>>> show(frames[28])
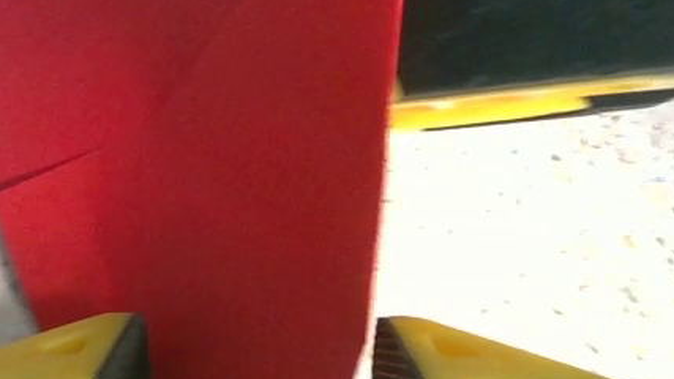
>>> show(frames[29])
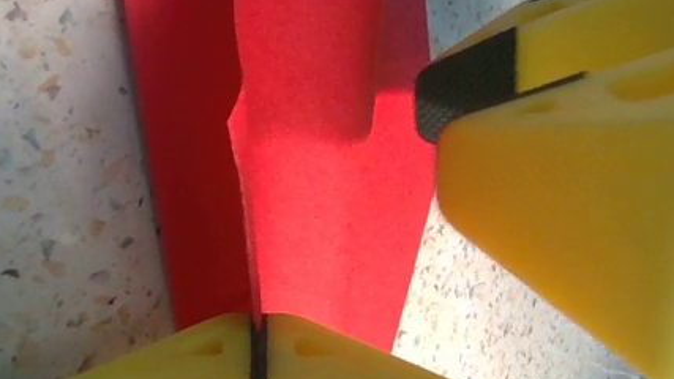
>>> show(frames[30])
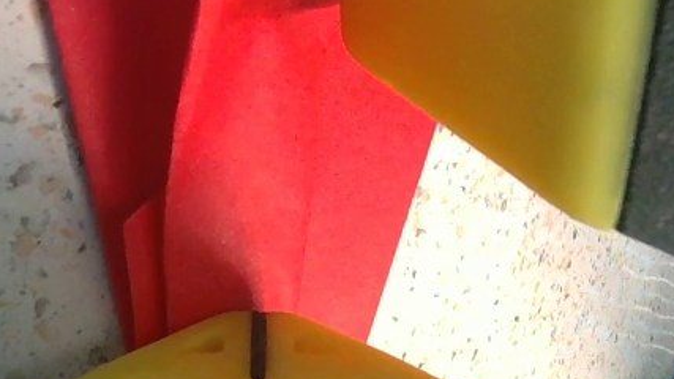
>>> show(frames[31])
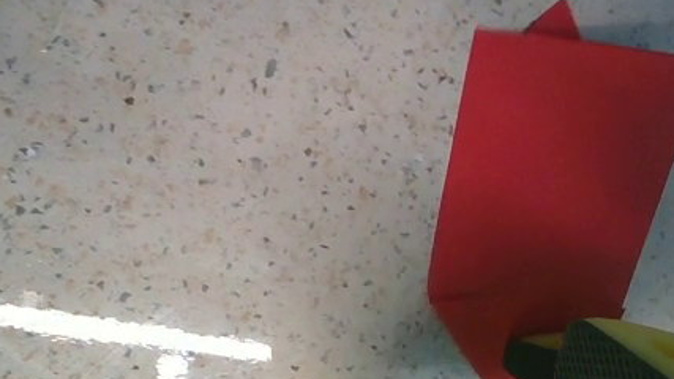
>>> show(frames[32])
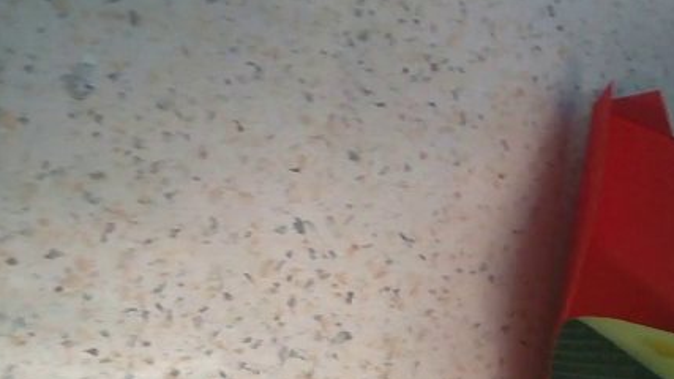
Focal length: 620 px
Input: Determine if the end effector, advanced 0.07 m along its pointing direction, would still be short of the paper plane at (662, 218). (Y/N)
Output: Y
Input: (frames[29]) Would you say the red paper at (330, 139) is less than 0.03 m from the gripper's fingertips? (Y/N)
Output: N
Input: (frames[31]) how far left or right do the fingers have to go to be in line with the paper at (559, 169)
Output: 0.114 m right
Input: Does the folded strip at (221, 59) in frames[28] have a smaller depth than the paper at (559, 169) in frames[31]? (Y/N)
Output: Y
